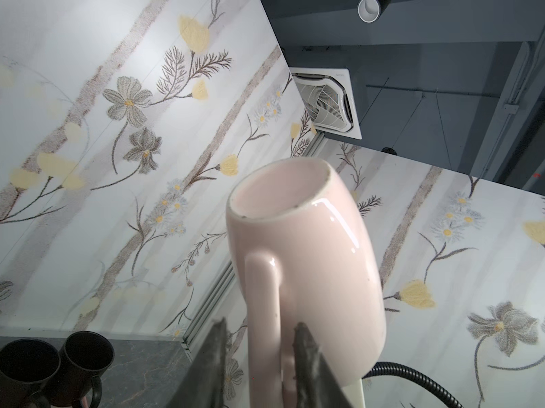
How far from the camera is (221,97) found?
64.3 cm

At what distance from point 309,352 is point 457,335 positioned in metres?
0.71

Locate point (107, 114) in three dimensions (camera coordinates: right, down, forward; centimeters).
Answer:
(-35.4, -18.1, 46.8)

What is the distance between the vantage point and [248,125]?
74.7 cm

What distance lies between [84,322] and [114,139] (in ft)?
1.49

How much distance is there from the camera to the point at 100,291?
0.58 m

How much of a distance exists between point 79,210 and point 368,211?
81.6cm

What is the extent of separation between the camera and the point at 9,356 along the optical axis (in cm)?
32.4

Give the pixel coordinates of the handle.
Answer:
[264,300]

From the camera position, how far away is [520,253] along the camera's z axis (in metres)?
0.59

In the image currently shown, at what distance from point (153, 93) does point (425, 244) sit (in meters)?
0.82

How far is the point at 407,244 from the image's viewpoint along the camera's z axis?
702 mm

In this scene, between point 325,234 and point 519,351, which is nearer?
point 325,234

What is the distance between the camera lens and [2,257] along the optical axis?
0.42 m

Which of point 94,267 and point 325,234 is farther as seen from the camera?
point 94,267

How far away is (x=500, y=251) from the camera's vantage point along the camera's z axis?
0.61 metres

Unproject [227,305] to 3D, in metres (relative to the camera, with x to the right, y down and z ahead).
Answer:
(-0.172, 0.362, 0.866)

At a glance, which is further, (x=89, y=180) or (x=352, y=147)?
(x=352, y=147)
